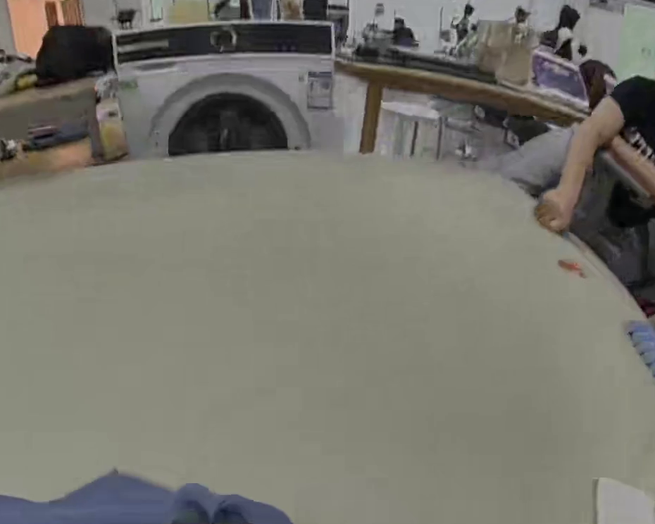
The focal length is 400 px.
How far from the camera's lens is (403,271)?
0.494 meters

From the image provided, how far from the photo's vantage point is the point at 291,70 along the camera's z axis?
1.031 m

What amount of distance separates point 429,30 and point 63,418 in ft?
25.813

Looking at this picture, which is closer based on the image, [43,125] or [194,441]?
[194,441]

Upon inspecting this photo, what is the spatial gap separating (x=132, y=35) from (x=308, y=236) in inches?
32.07

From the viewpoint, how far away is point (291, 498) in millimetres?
233

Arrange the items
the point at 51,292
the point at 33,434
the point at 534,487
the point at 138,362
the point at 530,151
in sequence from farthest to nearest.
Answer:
1. the point at 530,151
2. the point at 51,292
3. the point at 138,362
4. the point at 534,487
5. the point at 33,434

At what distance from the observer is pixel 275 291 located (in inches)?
16.77

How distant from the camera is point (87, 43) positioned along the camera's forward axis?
2.771 ft

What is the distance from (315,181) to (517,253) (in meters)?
0.361

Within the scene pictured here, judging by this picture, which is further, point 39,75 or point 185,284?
point 39,75

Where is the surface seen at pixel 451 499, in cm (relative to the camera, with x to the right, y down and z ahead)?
(10.0, 16.1, 25.0)

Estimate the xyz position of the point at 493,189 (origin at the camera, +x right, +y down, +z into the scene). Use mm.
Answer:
(365, -166, 846)

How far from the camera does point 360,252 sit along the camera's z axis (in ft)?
1.708

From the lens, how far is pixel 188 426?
0.267 meters

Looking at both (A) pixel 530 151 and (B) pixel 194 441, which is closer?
(B) pixel 194 441

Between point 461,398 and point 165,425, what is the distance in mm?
252

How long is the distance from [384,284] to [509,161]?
3.027 feet

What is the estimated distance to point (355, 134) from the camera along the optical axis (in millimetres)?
1245

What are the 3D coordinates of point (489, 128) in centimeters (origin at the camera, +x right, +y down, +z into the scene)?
(181.6, -147.2, 414.5)

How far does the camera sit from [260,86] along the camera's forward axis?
1041 millimetres

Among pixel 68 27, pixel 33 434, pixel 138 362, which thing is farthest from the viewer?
pixel 68 27

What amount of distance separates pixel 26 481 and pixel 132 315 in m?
0.197
